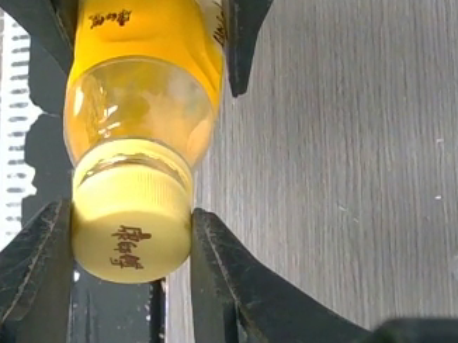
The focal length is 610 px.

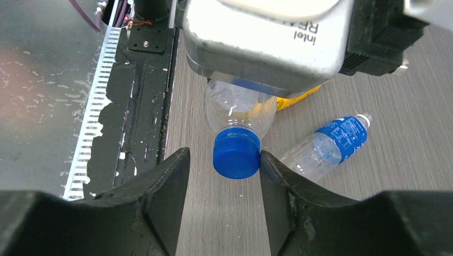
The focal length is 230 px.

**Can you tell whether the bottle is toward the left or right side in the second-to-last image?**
left

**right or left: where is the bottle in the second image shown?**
right

